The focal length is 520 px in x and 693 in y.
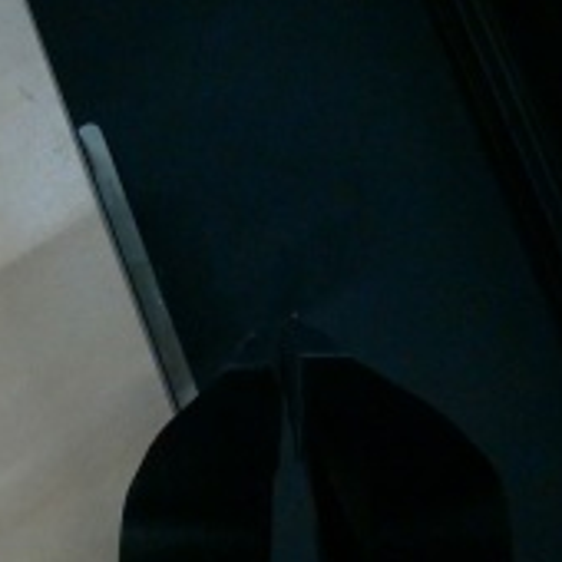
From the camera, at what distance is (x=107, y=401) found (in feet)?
0.413

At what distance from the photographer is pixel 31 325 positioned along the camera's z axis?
126 millimetres

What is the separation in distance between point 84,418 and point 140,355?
0.018m

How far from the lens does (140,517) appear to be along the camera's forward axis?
0.232 ft

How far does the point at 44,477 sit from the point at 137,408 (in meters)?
0.026

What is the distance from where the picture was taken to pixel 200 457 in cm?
8.1

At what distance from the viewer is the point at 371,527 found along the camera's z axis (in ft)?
0.237

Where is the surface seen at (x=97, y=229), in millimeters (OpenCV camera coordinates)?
(-47, -10, 129)

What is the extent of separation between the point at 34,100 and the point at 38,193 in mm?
19

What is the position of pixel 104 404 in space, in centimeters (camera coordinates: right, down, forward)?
(-4.4, 2.3, 12.6)

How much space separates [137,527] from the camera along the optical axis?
7.0cm

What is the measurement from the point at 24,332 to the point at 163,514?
7.4cm

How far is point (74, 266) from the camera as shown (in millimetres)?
128

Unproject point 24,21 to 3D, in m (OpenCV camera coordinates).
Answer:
(-0.068, -0.052, 0.134)

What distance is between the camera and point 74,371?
0.413ft

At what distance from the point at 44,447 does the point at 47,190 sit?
0.159 ft

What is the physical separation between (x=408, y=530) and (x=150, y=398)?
7.4 centimetres

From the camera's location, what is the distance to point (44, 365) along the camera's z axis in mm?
125
